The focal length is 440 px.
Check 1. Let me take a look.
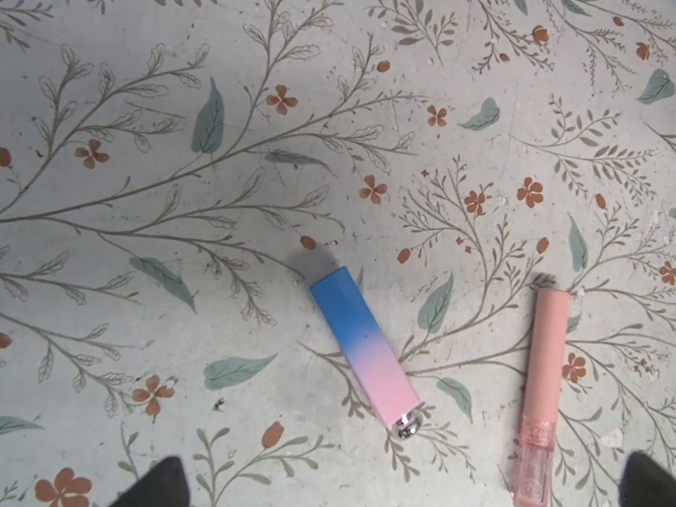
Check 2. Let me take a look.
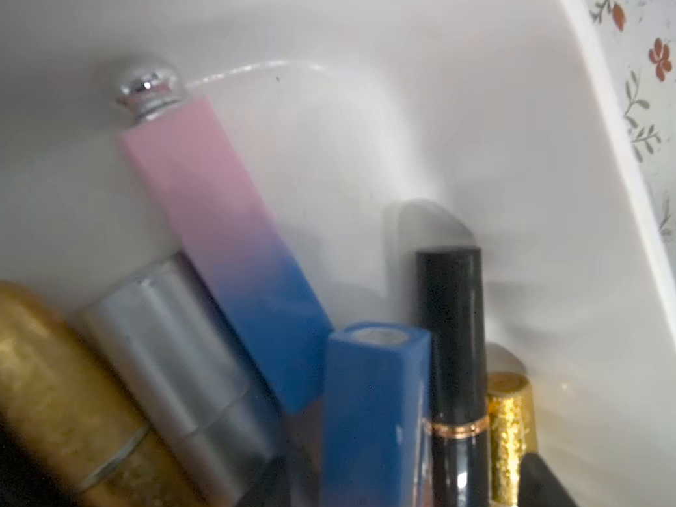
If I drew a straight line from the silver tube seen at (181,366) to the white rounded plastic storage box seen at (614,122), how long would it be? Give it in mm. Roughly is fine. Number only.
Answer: 97
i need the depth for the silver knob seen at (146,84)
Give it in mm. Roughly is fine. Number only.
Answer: 90
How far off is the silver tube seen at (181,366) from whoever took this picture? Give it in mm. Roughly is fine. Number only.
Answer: 96
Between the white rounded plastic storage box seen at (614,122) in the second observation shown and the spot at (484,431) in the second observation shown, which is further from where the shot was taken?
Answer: spot at (484,431) in the second observation shown
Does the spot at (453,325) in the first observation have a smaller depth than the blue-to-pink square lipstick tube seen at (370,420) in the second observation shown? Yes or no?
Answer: no
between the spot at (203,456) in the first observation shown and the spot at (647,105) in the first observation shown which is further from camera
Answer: spot at (647,105) in the first observation shown
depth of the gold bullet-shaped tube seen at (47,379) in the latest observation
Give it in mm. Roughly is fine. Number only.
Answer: 91
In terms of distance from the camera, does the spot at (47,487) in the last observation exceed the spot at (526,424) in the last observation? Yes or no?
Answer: no
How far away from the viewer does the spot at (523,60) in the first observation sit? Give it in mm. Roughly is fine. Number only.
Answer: 242
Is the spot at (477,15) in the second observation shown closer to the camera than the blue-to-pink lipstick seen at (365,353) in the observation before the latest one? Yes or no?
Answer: yes
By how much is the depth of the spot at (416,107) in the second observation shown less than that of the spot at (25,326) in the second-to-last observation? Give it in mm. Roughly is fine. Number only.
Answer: 88
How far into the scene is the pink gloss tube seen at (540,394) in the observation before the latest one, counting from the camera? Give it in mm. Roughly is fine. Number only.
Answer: 218
